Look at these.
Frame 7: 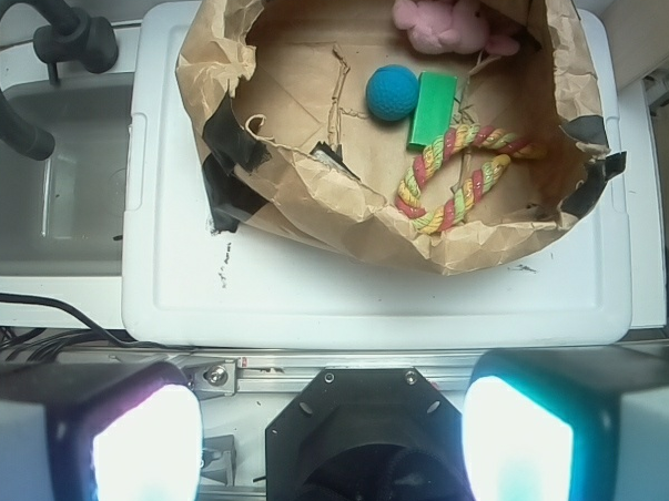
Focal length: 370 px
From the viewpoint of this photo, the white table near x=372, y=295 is 29.1 cm away.
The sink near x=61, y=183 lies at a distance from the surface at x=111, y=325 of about 14.4 cm.
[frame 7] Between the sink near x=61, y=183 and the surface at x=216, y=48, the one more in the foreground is the surface at x=216, y=48.
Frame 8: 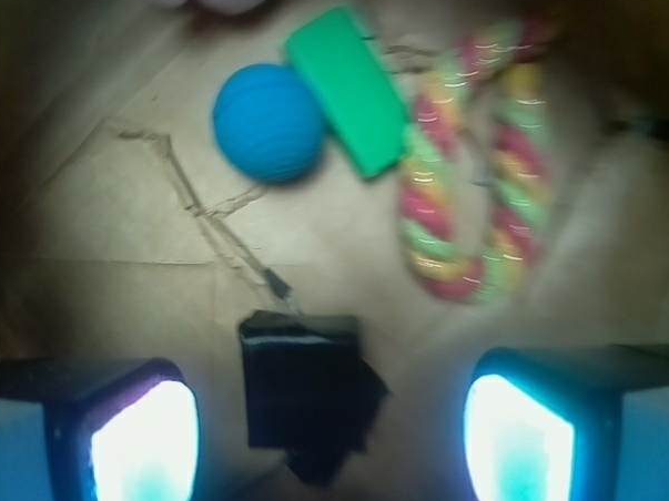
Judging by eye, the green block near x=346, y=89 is 14.1 cm from the camera.
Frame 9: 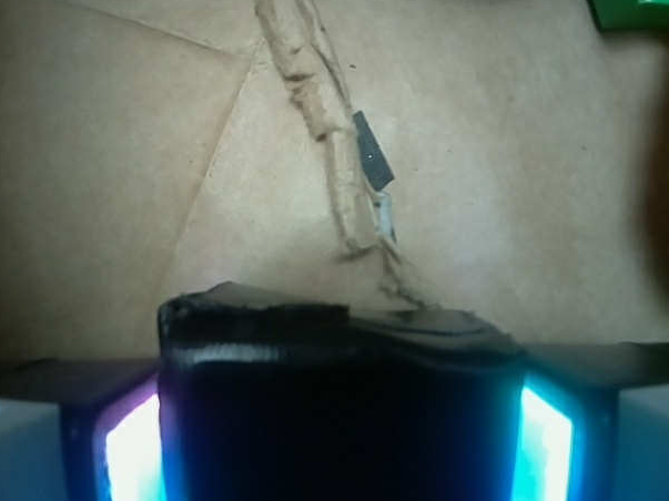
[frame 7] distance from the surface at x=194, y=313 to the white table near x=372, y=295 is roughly 14.4 cm
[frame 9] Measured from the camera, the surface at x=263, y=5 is 7.2 cm away.
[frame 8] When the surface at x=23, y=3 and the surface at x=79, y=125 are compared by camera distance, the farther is the surface at x=79, y=125.
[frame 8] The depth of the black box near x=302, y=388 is 13.6 cm.
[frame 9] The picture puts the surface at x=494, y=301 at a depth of 7.5 cm.
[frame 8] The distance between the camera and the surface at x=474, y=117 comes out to 15.0 cm.
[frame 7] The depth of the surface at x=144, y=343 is 29.8 cm.
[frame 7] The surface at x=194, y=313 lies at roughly 29.1 cm from the camera.
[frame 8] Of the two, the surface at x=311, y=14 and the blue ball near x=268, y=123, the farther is the surface at x=311, y=14.
